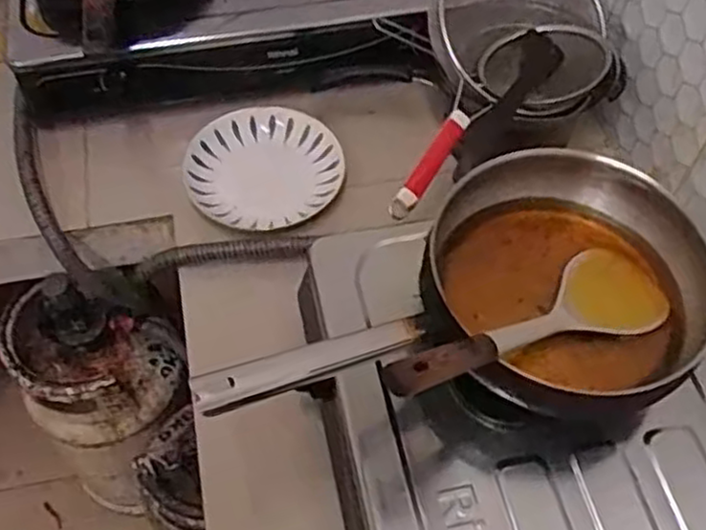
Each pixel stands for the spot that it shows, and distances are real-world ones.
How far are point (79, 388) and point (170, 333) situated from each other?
181mm

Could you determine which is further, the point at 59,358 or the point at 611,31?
the point at 59,358

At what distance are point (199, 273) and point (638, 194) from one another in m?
0.518

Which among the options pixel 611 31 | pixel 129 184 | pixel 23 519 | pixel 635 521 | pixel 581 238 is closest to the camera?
pixel 635 521

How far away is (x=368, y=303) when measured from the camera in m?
0.801

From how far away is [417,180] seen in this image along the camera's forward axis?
824 millimetres

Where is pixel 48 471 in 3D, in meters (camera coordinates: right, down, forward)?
(-0.641, 0.434, 1.562)

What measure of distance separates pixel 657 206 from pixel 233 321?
54.1 centimetres

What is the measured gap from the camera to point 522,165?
0.738 meters

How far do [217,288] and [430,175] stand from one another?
1.017ft

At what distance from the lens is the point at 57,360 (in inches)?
46.43

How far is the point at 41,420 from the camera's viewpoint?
1146mm

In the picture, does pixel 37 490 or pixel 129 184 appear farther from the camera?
pixel 37 490

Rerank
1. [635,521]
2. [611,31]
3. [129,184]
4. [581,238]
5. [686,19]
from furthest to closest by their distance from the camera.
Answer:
[129,184] → [611,31] → [686,19] → [581,238] → [635,521]

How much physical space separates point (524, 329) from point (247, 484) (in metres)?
0.426

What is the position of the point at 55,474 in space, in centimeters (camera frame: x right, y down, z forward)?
(-62.6, 43.9, 155.8)

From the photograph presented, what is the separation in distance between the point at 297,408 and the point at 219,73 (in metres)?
0.476

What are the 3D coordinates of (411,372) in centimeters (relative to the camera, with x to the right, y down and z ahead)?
(4.1, 7.4, 51.4)

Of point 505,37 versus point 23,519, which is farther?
point 23,519

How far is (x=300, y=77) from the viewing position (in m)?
1.046

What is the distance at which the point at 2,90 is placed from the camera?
106.2 centimetres

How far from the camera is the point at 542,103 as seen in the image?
0.895 metres

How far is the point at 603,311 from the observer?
0.692 meters
